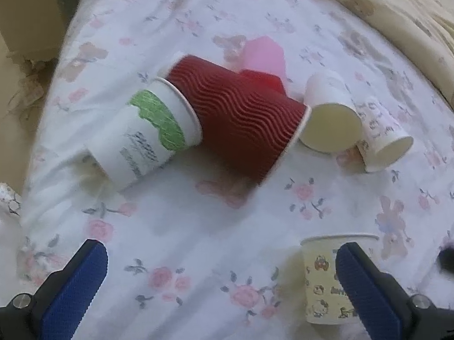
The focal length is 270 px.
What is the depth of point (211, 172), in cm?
25.4
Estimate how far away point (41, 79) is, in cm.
81.4
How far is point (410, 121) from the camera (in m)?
0.357
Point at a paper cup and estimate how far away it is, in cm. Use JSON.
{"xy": [332, 128], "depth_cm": 26.6}
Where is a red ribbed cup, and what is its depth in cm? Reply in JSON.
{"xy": [249, 122], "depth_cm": 20.7}
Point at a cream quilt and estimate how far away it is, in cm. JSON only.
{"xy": [425, 16], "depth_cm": 45.6}
